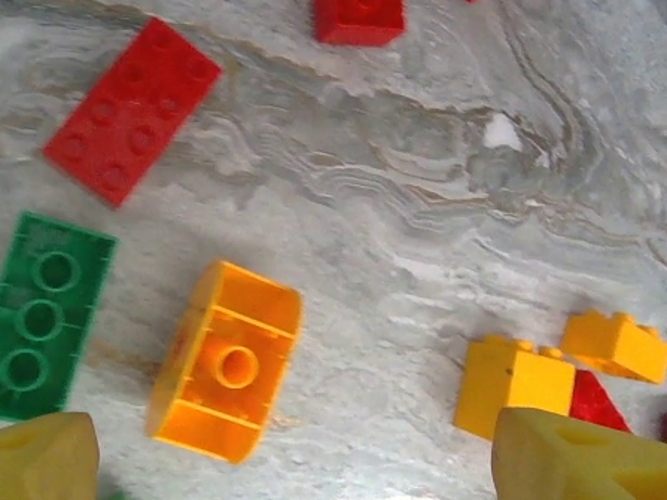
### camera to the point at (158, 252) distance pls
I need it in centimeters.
approximately 21.6 centimeters

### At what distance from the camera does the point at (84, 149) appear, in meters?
approximately 0.189 meters

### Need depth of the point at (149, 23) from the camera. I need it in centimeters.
approximately 19.8 centimeters

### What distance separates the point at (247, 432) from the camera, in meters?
approximately 0.192 meters

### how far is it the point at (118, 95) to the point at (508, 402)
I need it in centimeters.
approximately 19.0 centimeters

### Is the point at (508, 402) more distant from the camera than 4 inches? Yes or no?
yes

